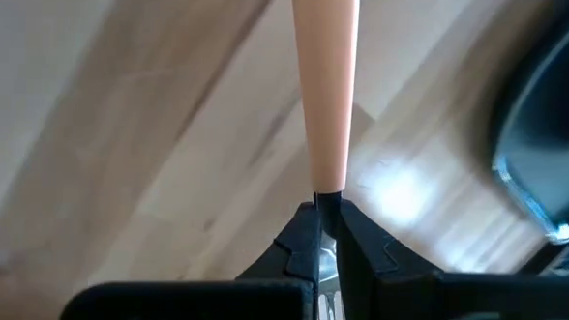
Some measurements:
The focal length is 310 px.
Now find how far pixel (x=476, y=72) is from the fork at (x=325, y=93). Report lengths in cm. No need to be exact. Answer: 16 centimetres
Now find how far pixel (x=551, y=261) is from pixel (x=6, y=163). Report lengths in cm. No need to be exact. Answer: 56 centimetres
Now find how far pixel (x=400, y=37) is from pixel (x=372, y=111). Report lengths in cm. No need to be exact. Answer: 4 centimetres
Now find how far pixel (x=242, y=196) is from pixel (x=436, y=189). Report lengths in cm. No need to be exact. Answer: 16 centimetres
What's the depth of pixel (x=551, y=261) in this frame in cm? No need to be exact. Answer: 41 centimetres
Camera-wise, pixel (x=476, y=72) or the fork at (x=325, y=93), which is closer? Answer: The fork at (x=325, y=93)
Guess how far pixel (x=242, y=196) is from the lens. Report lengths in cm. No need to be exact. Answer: 17 centimetres
